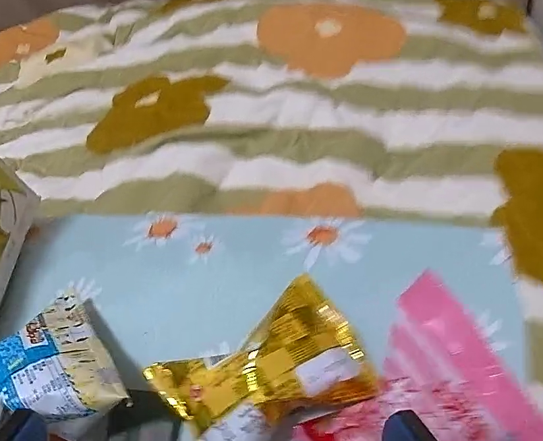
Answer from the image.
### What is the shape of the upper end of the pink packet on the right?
A pointed corner

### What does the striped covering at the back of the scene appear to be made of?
Woven fabric

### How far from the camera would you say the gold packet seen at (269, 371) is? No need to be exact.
Roughly 18 centimetres.

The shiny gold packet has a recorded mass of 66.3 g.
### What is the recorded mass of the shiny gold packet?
66.3 g

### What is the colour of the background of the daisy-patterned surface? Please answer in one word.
Blue

